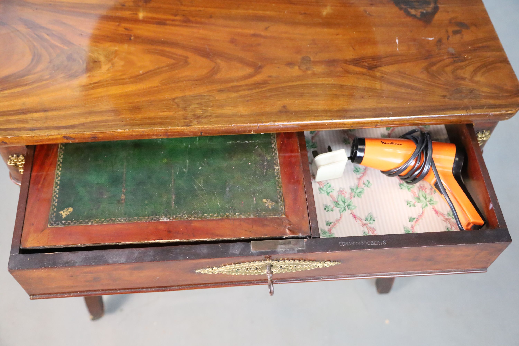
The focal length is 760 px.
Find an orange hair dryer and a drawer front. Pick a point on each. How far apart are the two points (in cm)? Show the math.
Orange hair dryer: pixel (421, 168), depth ≈ 112.1 cm
Drawer front: pixel (219, 255), depth ≈ 100.6 cm
Difference in the image plane ≈ 31.3 cm
Depth difference = 112.1 − 100.6 = 11.5 cm
Distance = √(difference in the image plane² + depth difference²) = √(31.3² + 11.5²) = 33.3 cm
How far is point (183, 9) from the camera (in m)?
1.114
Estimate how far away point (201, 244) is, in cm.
102.1
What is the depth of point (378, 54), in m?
1.083
